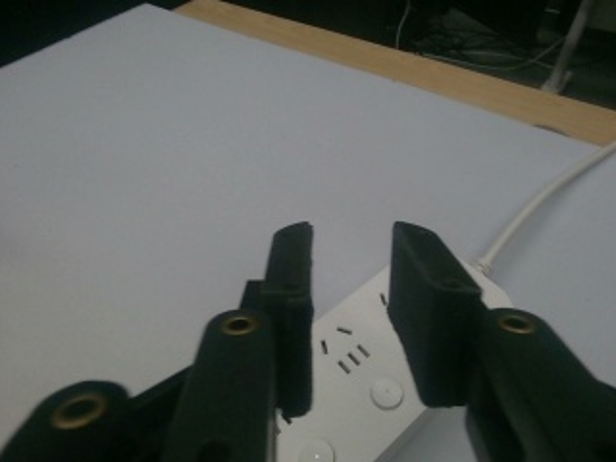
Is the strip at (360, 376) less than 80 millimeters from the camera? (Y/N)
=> N
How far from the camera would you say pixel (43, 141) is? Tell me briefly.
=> Approximately 386 millimeters.
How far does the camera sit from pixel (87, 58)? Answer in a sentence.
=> The depth is 495 millimeters.
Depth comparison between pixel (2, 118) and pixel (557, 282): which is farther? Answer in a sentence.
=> I think pixel (2, 118).
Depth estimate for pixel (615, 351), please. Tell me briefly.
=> Approximately 231 millimeters.
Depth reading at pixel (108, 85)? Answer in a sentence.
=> I'd estimate 449 millimeters.
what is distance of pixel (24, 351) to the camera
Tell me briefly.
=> Depth: 247 millimeters.
